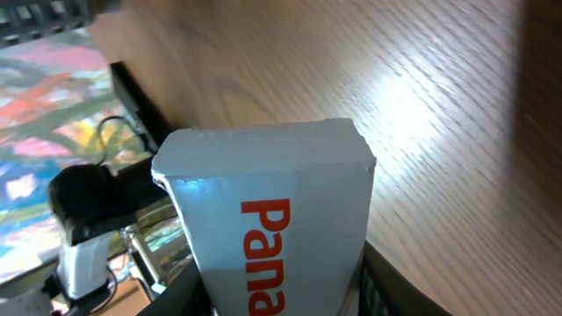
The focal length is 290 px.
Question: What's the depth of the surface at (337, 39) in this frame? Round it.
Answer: 16 centimeters

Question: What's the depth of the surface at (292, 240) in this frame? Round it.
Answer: 7 centimeters

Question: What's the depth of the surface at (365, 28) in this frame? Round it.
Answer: 14 centimeters

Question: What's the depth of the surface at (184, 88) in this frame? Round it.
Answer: 33 centimeters

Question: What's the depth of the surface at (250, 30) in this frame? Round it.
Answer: 21 centimeters

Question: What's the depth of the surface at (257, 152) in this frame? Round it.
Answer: 6 centimeters

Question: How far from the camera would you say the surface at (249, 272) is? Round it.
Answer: 7 centimeters

